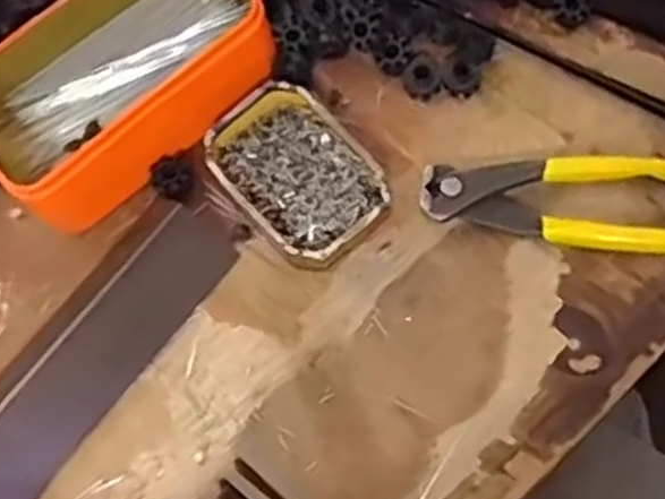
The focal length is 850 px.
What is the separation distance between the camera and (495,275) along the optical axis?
0.40 m

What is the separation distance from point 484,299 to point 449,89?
0.11m

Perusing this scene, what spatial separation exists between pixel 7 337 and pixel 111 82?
136 mm

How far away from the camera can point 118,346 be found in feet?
1.32

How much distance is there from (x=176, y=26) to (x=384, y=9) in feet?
0.35

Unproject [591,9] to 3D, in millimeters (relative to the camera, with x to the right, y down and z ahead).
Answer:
(131, -121, 425)

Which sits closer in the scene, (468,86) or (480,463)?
(480,463)

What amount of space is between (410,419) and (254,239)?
11.7cm

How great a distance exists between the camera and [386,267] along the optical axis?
407 millimetres

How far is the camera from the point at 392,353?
15.47 inches

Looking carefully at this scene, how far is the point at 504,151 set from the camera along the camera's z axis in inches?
16.50

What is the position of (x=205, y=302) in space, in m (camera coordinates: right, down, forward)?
(-0.060, 0.026, 0.415)

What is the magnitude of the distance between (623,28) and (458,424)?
218mm

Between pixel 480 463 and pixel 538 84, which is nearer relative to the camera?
pixel 480 463

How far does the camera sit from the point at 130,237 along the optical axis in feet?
1.36

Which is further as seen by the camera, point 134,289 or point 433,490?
point 134,289

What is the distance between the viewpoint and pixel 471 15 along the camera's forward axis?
0.44m

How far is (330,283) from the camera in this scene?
407 mm

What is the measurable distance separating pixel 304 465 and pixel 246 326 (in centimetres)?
7.1

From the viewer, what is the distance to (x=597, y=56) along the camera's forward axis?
42.6 cm

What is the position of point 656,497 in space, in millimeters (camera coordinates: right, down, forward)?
(176, 135, 434)
